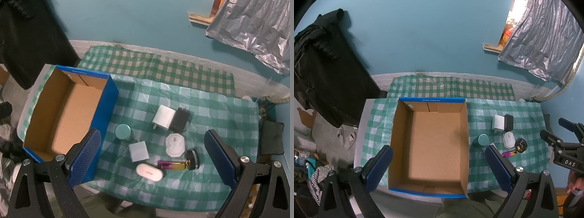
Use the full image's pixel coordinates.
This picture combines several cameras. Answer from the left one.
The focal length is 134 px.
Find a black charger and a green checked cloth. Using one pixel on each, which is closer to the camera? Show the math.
Black charger: at (180, 120), depth ~ 35.9 cm
Green checked cloth: at (211, 109), depth ~ 40.7 cm
Comparison: 35.9 < 40.7
Answer: black charger
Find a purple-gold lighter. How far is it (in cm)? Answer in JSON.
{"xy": [171, 165], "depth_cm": 33.1}
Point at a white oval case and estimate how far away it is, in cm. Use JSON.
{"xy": [149, 172], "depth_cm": 31.1}
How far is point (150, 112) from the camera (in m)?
0.41
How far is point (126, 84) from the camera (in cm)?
45.6
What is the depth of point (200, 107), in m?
0.41
